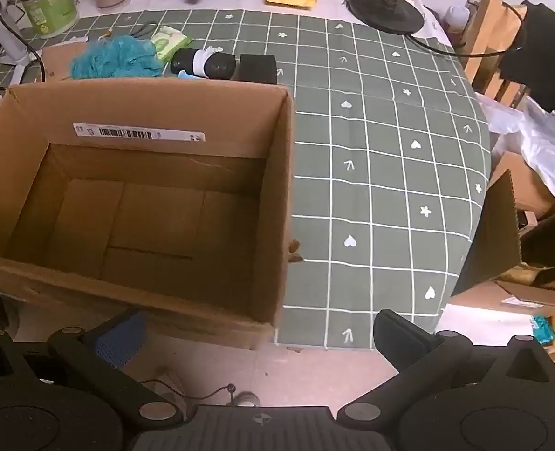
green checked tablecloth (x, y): 383,165
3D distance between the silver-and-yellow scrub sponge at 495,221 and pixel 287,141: Silver-and-yellow scrub sponge not visible
